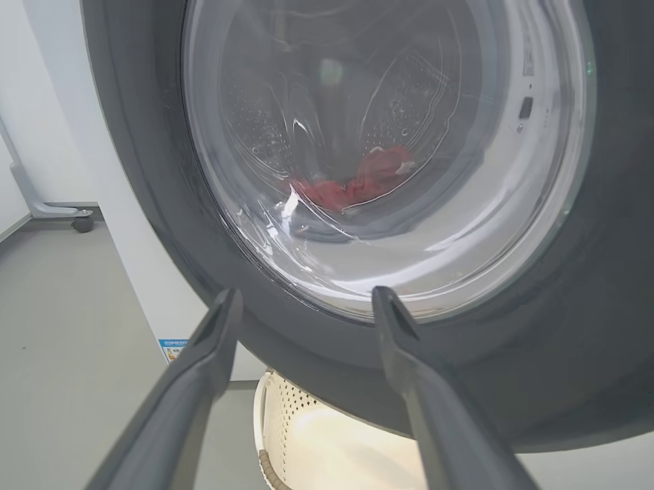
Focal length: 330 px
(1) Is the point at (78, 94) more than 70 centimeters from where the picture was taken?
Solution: nope
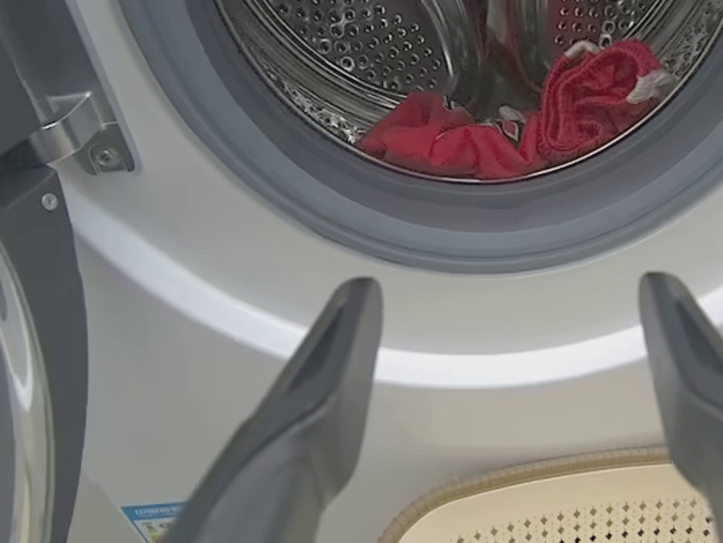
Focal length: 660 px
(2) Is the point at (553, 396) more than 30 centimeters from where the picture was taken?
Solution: yep
